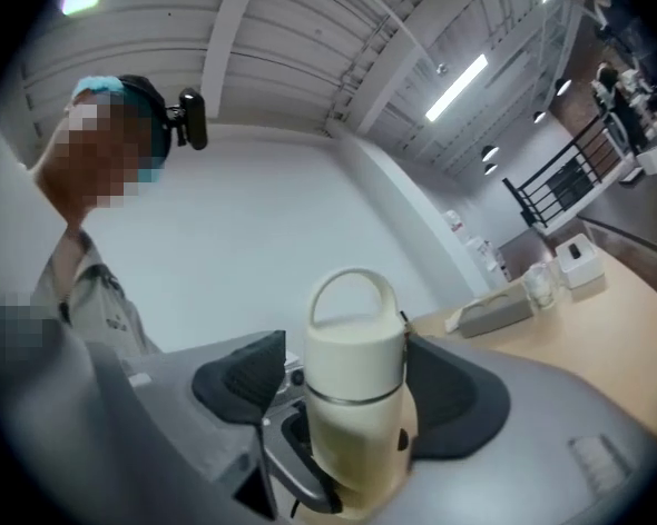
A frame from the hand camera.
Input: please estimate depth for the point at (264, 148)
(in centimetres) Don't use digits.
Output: One hundred eighteen centimetres.
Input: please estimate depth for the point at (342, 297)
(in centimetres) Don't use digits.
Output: Eighty-seven centimetres.
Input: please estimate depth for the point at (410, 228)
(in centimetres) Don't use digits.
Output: One hundred thirty centimetres.
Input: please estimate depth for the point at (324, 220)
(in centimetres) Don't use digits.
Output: One hundred seven centimetres.
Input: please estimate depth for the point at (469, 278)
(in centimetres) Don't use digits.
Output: One hundred eleven centimetres.
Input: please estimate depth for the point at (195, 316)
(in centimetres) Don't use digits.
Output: Fifty-six centimetres.
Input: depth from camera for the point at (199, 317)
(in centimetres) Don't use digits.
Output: Fifty-seven centimetres.
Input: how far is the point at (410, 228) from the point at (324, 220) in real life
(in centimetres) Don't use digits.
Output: Seventy-five centimetres.
